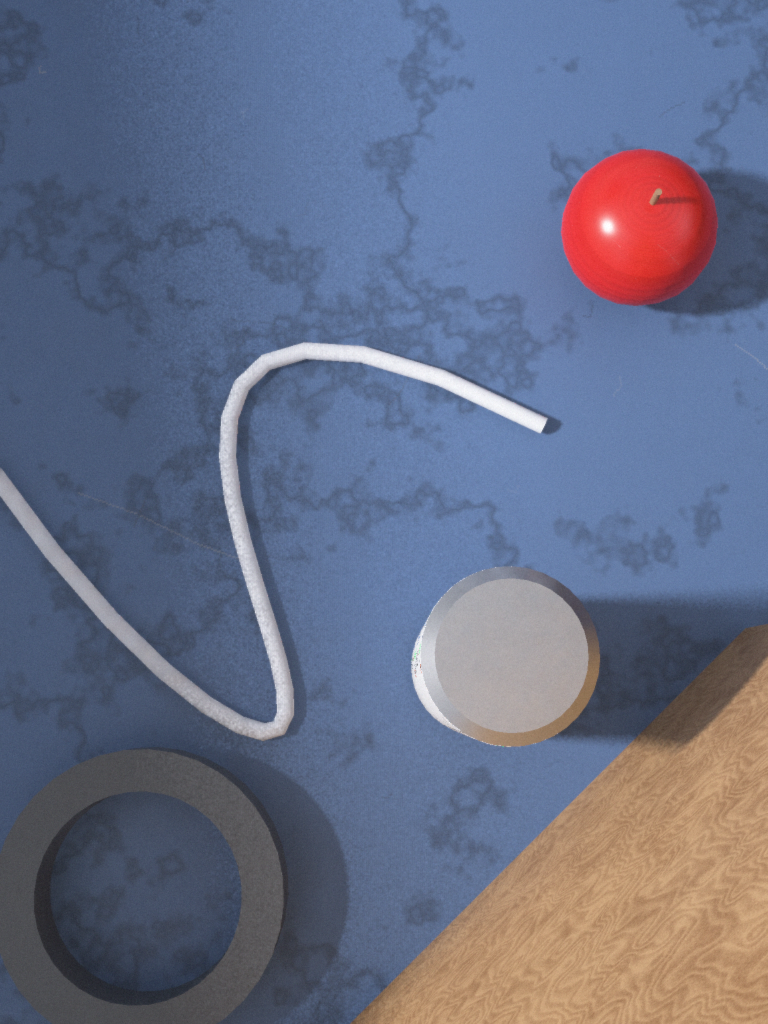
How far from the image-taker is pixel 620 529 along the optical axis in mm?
528

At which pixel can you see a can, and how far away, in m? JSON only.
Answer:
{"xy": [507, 657], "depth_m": 0.387}

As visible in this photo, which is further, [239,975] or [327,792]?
[327,792]

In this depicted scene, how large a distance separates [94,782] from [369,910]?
11.5 centimetres

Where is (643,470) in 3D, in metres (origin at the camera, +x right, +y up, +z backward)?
(0.104, 0.017, -0.531)

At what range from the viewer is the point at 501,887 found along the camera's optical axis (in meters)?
0.483

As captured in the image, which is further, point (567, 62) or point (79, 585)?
point (567, 62)

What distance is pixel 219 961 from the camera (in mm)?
488

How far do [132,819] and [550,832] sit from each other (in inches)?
6.30

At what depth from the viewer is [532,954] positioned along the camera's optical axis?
366 millimetres

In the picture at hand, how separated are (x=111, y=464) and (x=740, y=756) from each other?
0.280 metres

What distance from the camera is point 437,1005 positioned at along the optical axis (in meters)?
0.408

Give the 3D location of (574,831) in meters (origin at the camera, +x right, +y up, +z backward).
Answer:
(0.066, -0.111, -0.461)

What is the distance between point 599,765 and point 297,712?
0.119 m

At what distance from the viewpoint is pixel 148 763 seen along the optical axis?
0.491 m

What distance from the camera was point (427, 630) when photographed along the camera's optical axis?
39.1 cm

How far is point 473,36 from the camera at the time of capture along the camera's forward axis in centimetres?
55.7

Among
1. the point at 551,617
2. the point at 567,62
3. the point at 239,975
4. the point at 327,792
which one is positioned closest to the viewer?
the point at 551,617
